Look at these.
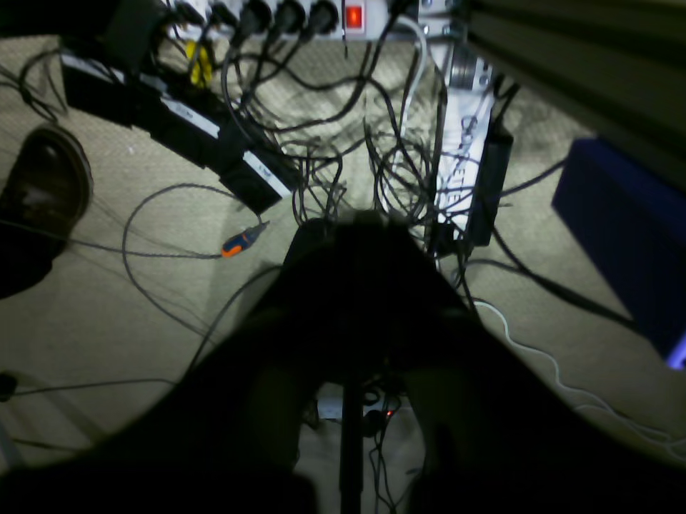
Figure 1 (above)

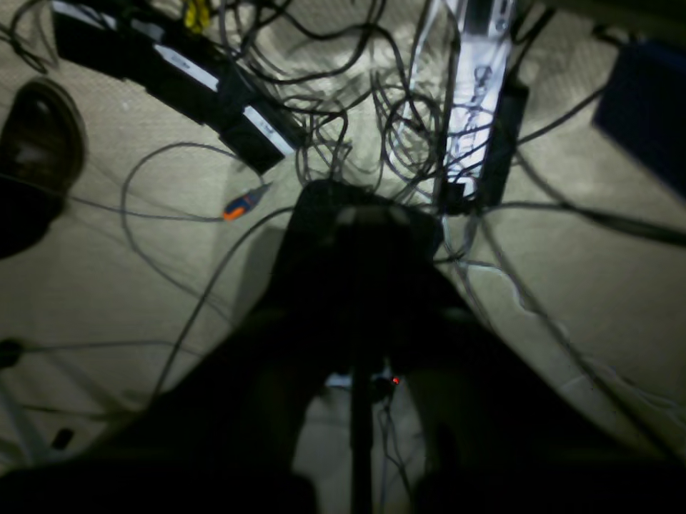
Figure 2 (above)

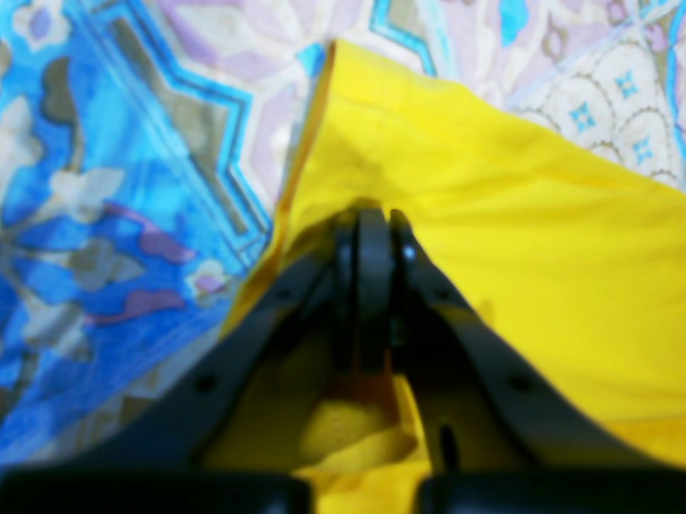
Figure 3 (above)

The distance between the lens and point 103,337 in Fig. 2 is 30.8 inches.
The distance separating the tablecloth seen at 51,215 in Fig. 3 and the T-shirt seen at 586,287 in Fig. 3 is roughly 6.5 inches.
